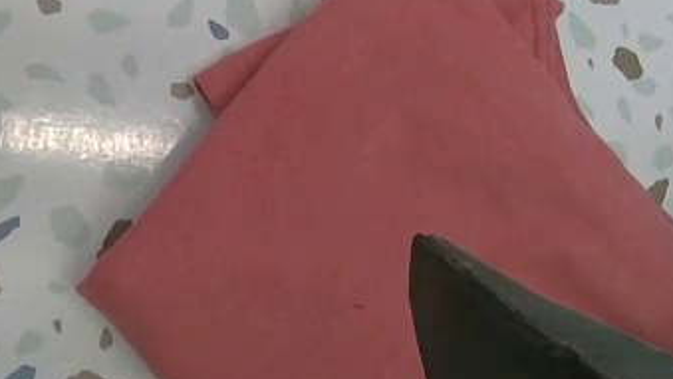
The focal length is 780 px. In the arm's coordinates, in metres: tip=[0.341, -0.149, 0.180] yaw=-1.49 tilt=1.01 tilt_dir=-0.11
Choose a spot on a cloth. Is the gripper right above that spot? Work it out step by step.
Cloth: at (402, 118)
Spot straight below the gripper: (73, 244)
Offset right in the picture ≈ 0.134 m
Offset up in the picture ≈ 0.053 m
Picture right, in the arm's axes = (cos(yaw), sin(yaw)) = (cos(-1.49), sin(-1.49)) = (0.081, -0.997)
Picture up, in the arm's axes = (-sin(yaw), cos(yaw)) = (0.997, 0.081)
Move = offset right × picture right + offset up × picture up = 0.134 × (0.081, -0.997) + 0.053 × (0.997, 0.081) = (0.064, -0.129) m
Target = tip + move = (0.341, -0.149) + (0.064, -0.129) = (0.405, -0.278) m
Distance to move = √(0.064² + (-0.129)²) = 0.144 m
Lined up (within 0.02 m)? 0.144 ≥ 0.02, so no
